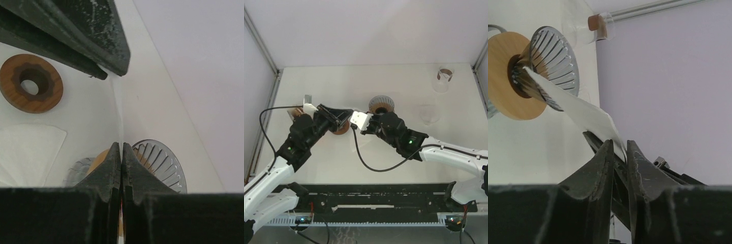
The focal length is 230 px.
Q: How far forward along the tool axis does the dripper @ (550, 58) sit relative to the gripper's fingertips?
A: Still 19.8 cm.
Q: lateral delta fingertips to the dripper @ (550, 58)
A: It's 10.3 cm left.
